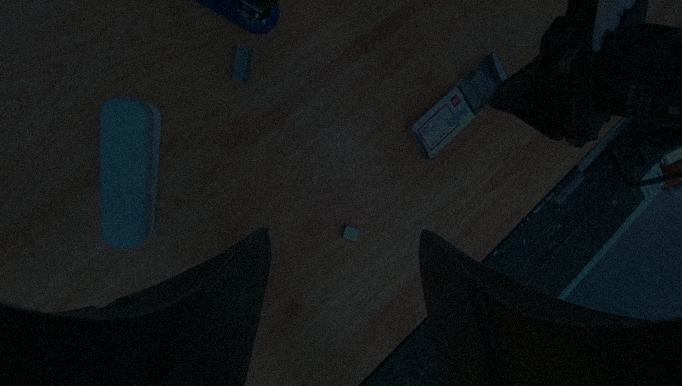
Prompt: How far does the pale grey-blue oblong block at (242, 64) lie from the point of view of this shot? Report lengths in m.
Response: Around 0.286 m

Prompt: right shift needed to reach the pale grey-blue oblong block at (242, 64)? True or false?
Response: False

